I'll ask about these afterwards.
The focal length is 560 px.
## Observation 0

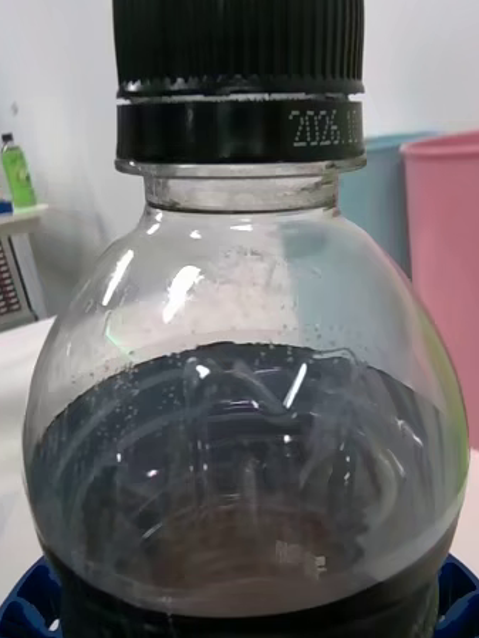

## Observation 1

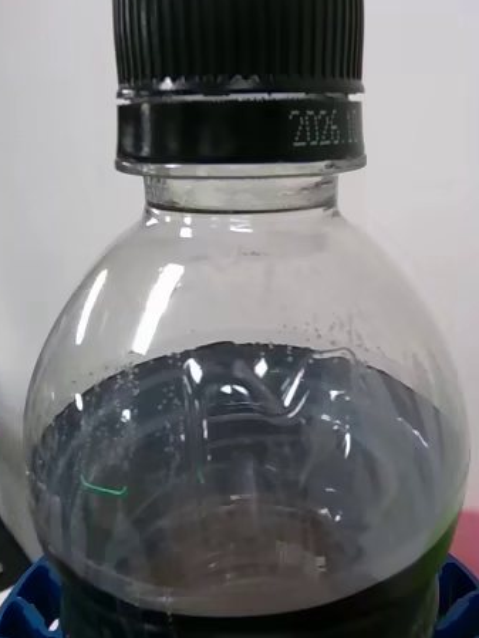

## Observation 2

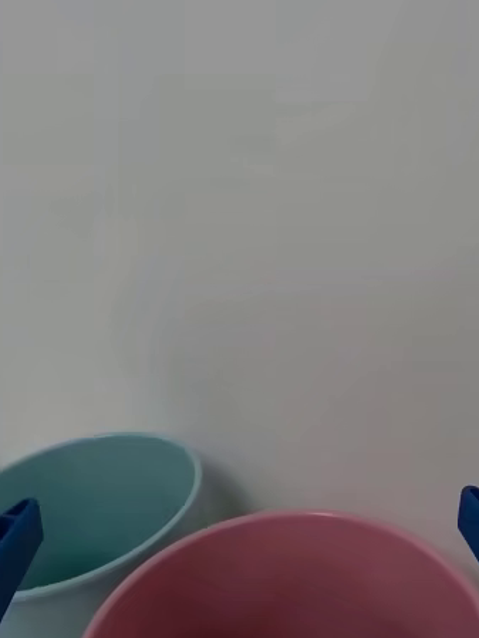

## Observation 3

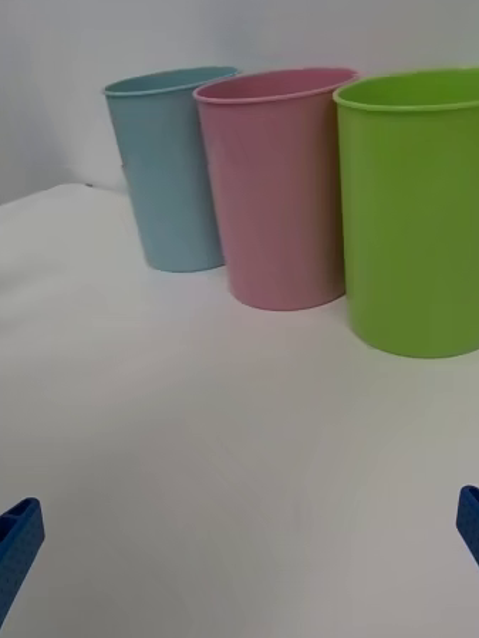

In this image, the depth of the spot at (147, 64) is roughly 33.7 inches.
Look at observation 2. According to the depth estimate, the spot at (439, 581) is 9.3 inches from the camera.
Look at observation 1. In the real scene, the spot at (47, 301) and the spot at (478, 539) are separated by 42.2 inches, point to point.
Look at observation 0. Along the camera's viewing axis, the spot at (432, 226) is 15.3 inches out.
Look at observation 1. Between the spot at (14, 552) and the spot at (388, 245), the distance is 106.1 inches.
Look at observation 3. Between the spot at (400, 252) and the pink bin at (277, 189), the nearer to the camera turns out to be the spot at (400, 252).
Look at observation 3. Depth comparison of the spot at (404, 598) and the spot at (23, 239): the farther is the spot at (23, 239).
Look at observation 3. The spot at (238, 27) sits 27.7 inches from the camera.
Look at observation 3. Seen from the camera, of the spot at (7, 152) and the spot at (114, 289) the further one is the spot at (7, 152).
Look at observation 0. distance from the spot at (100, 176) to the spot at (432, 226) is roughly 50.5 inches
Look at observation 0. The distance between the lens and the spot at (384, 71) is 24.2 inches.
